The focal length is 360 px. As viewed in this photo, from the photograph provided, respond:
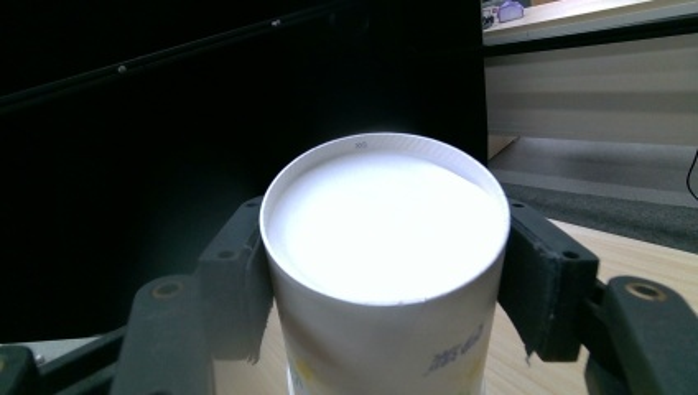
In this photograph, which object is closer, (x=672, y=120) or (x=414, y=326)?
(x=414, y=326)

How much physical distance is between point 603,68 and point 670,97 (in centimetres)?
23.8

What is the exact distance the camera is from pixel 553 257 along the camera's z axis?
7.1cm

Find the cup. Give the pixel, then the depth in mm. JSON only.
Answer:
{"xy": [387, 247], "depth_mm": 77}

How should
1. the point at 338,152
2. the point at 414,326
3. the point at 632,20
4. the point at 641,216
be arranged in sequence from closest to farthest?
the point at 414,326, the point at 338,152, the point at 632,20, the point at 641,216

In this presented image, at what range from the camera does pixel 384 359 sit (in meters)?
0.070

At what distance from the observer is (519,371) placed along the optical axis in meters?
0.317

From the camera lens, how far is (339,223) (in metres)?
0.082

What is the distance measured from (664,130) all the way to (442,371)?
170.0 cm

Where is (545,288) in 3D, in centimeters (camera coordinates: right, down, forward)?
(4.1, 1.9, 7.3)

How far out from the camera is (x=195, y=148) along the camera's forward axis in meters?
0.708

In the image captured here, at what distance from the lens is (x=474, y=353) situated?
0.263 feet

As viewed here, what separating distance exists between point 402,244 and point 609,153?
212.9cm

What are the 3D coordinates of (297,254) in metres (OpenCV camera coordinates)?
(-0.011, 0.012, 0.077)

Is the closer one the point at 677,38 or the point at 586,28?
the point at 586,28

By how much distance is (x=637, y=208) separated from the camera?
56.67 inches

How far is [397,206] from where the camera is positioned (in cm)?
8.4

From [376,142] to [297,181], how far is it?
0.024 metres
